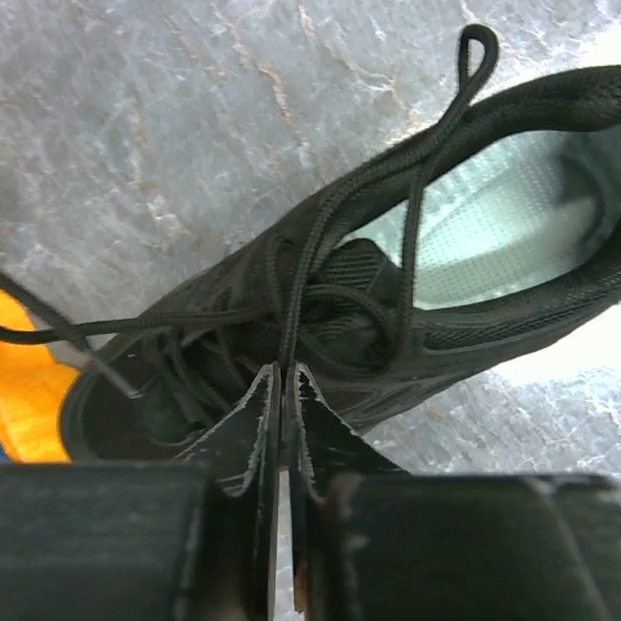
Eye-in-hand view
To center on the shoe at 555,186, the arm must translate right.
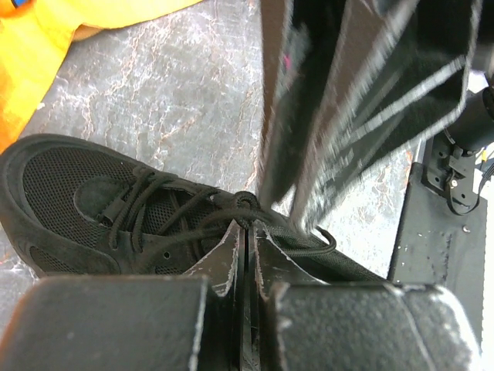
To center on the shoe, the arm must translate left.
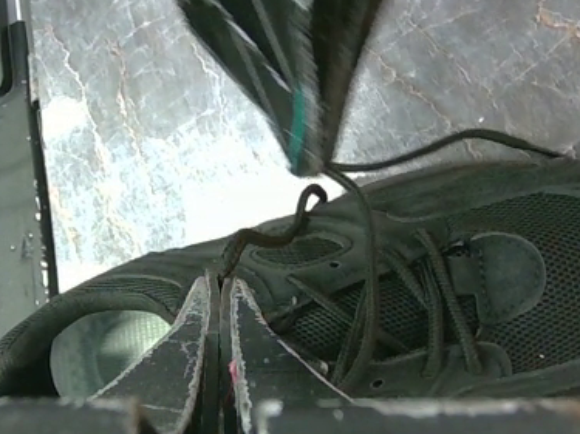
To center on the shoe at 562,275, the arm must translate right.
